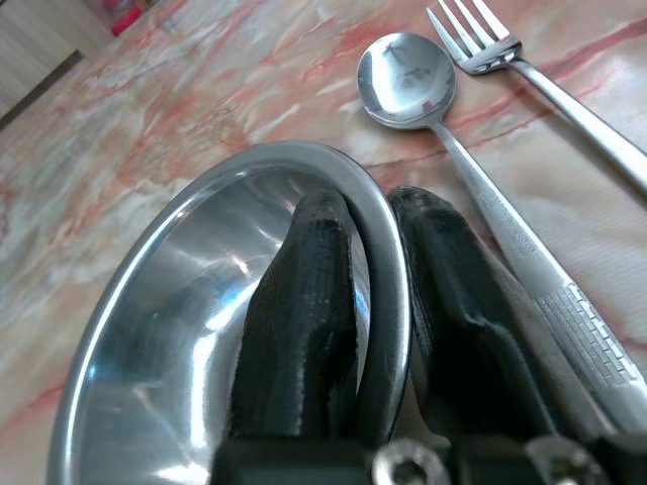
Depth estimate for the spot at pixel [75, 62], please. Round it.
Approximately 104 centimetres.
Give me the depth of the fork located at [546, 80]. Round it.
Approximately 14 centimetres.
For this image, determine the depth of the spoon located at [456, 141]. Round it.
Approximately 14 centimetres.
Tell me the distance from the viewpoint to the spot at pixel [156, 210]. Round it.
Approximately 26 centimetres.
